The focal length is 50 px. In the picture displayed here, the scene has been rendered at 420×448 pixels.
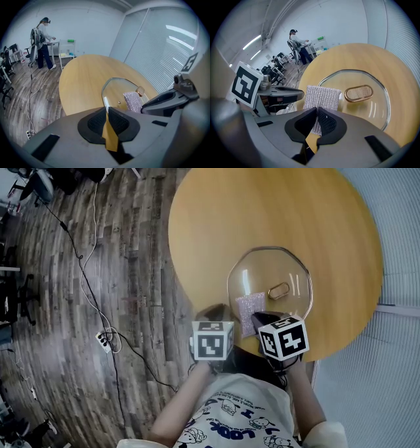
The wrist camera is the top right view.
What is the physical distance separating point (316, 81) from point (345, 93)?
171 millimetres

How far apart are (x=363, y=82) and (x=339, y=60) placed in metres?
0.21

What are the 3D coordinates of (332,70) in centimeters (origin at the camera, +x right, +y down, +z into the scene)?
(8.8, -7.8, 26.8)

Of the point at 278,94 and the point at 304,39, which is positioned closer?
the point at 278,94

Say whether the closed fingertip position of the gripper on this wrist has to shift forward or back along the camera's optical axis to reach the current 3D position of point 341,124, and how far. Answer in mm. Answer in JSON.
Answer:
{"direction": "back", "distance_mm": 58}

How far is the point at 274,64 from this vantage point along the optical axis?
307.6 centimetres

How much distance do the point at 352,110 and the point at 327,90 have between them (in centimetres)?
11.0

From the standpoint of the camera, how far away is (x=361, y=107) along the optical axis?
121mm

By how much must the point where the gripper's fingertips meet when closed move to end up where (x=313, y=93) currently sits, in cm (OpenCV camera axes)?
(-0.4, -2.7, 2.2)

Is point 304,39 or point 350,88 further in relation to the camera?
point 304,39

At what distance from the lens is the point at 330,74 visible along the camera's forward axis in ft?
0.84

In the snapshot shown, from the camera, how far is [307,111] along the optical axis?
3.35 inches

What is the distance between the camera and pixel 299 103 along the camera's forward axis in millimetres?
218

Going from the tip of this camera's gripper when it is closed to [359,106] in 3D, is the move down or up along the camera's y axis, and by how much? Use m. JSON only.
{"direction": "down", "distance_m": 0.021}

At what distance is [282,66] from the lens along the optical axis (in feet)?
9.60

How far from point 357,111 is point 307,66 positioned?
218.5 centimetres

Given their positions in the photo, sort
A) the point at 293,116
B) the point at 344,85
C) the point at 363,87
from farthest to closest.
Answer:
the point at 344,85 > the point at 363,87 > the point at 293,116

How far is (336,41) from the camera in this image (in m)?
1.59

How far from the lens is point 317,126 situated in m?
0.10

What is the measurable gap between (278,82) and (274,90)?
2596 mm

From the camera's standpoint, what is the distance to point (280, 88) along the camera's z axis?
139mm

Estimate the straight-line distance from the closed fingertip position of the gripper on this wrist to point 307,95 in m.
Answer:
0.04

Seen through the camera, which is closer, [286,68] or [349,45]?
[349,45]

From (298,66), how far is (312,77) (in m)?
2.45

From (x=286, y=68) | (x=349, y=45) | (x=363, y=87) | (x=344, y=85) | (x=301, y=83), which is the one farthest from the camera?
(x=286, y=68)

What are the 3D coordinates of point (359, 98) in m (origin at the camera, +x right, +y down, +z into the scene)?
(0.092, 0.032, 0.086)

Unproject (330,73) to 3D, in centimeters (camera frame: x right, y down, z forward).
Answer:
(7.1, -5.7, 25.9)
